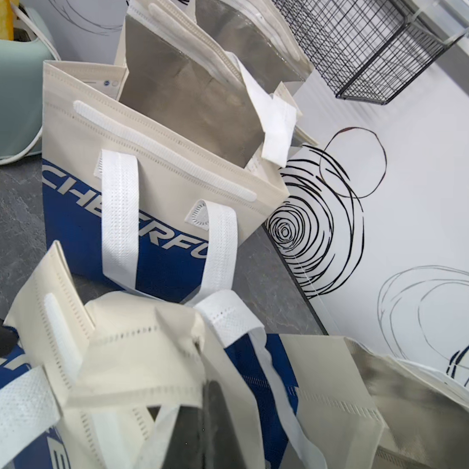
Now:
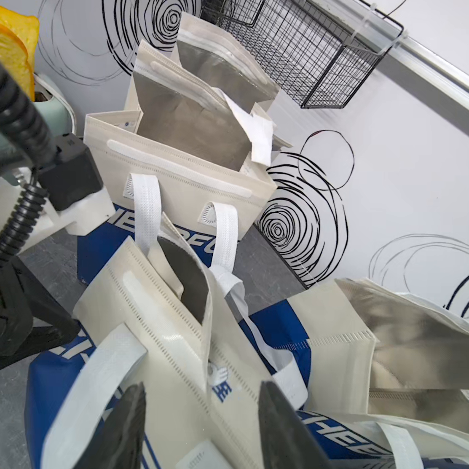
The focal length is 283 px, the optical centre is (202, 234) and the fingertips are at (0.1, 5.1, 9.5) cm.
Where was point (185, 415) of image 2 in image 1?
out of view
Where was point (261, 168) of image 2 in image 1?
[272, 167]
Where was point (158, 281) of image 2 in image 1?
[84, 320]
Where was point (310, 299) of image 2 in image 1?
[307, 346]
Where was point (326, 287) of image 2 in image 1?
[330, 340]
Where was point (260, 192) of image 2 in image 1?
[267, 197]
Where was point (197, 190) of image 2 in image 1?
[187, 183]
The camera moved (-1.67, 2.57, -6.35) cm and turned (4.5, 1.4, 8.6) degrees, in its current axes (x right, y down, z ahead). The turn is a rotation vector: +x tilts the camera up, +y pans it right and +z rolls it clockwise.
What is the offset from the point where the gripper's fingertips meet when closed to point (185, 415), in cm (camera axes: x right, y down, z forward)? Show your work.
In image 1: out of view, so can't triangulate
Depth by eye: about 16.5 cm
Right of the camera: about -1.0 cm
Down from the camera: about 9.8 cm
Offset = (right, down, depth) - fingertips = (-1.0, 9.8, 16.5) - (0.1, 5.1, 9.5) = (-1.1, 4.7, 7.0) cm
Between the fingers? no
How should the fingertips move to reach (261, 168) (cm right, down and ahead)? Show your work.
In image 1: (272, 167)
Lens distortion: small, but non-square pixels can throw off triangulation
Depth by eye: about 31.6 cm
Right of the camera: about 6.6 cm
Down from the camera: about -6.9 cm
Offset = (right, down, depth) - fingertips = (6.6, -6.9, 31.6) - (0.1, 5.1, 9.5) = (6.5, -12.0, 22.1) cm
Between the fingers? no
